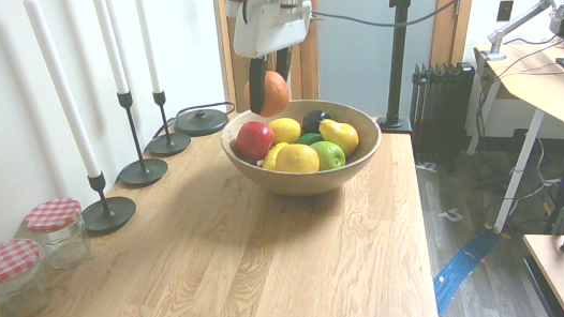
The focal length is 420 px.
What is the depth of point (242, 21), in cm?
56.2
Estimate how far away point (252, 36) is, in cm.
56.2
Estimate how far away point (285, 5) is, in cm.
60.7
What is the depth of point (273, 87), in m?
0.724
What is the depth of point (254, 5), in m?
0.554
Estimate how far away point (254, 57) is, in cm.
61.8
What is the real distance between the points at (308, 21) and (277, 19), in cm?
11.8
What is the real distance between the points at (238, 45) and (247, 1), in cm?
5.9
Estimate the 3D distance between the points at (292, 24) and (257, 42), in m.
0.116
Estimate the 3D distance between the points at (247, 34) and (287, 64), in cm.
15.8
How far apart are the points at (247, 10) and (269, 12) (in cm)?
4.2
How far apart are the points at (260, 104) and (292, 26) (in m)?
0.134
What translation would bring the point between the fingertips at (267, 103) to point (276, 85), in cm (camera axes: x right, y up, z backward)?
1.5, 3.3, -1.7
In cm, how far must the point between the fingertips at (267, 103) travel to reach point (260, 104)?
4.4
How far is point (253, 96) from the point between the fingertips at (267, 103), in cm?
4.9
